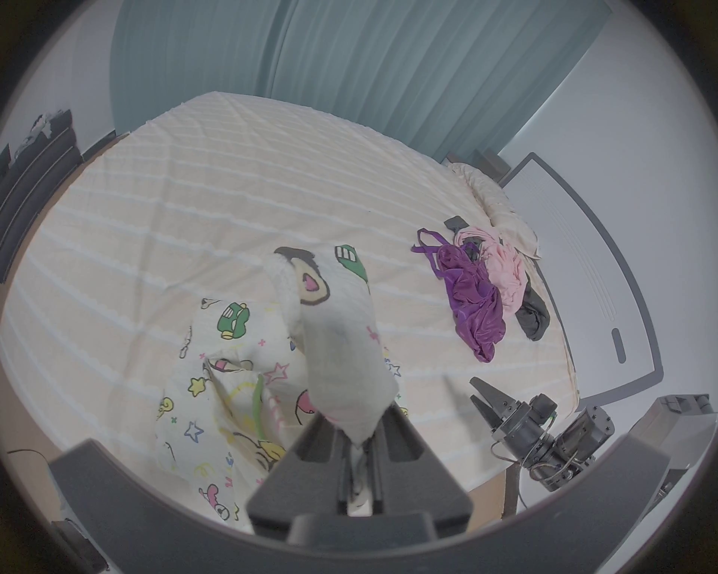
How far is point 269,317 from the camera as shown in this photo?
0.780 feet

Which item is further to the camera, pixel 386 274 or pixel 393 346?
pixel 386 274

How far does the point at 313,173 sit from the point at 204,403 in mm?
540

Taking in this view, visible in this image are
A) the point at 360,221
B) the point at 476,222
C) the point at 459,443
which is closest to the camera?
the point at 459,443

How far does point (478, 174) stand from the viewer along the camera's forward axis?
981mm

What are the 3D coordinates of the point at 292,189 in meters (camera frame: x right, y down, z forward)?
(-0.154, -0.227, 0.409)

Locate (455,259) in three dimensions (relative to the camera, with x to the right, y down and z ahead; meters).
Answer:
(0.239, -0.068, 0.448)

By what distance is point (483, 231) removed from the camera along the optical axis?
1.779 feet

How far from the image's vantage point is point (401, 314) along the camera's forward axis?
1.158 feet

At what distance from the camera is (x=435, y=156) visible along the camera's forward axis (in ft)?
4.326

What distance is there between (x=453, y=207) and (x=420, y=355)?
0.644m

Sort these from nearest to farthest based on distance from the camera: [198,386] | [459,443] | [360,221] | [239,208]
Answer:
[198,386], [459,443], [239,208], [360,221]

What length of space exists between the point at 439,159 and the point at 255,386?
1.832m

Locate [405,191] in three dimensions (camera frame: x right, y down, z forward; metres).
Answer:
(0.161, -0.329, 0.615)

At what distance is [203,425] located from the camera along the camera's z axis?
0.136 metres

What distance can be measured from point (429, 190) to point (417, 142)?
824 mm

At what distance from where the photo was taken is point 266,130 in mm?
519

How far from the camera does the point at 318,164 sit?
506 millimetres

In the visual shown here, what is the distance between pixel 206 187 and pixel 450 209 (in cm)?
78.2

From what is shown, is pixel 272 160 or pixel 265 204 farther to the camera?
pixel 272 160

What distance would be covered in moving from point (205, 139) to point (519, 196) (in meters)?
1.647

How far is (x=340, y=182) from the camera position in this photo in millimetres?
494

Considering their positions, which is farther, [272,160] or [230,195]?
[272,160]
